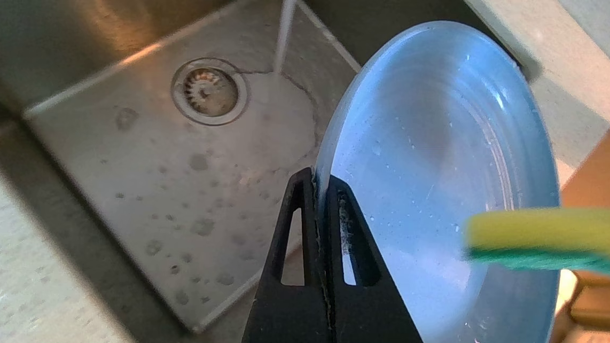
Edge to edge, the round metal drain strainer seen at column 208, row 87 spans 0.113 meters.
